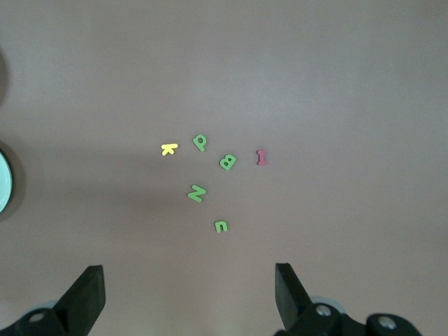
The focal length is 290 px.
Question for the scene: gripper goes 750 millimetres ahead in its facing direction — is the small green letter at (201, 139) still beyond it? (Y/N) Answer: N.
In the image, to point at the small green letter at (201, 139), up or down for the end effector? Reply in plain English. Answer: In the gripper's camera frame, the direction toward the small green letter at (201, 139) is up.
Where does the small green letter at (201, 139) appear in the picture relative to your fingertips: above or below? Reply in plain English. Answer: In the picture, the small green letter at (201, 139) is above the fingertips.
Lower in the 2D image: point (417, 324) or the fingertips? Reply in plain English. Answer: Point (417, 324) is lower in the 2D image.
